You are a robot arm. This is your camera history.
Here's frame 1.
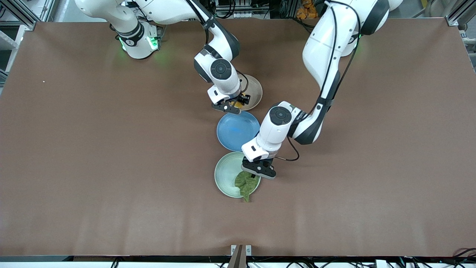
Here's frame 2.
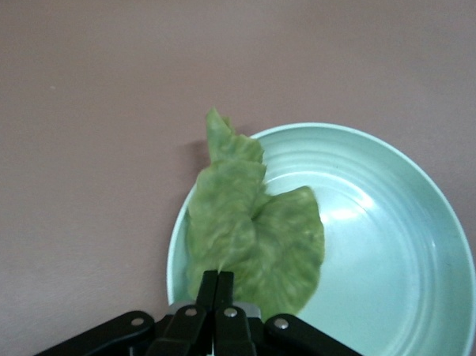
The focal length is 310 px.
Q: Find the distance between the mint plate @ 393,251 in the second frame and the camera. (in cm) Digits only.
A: 21.5
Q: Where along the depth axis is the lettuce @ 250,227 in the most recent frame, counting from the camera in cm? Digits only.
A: 17.0
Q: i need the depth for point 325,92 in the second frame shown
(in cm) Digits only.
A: 25.4
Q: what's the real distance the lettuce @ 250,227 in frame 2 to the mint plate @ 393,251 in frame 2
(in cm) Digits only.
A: 11.4
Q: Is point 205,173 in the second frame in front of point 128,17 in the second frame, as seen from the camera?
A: Yes.
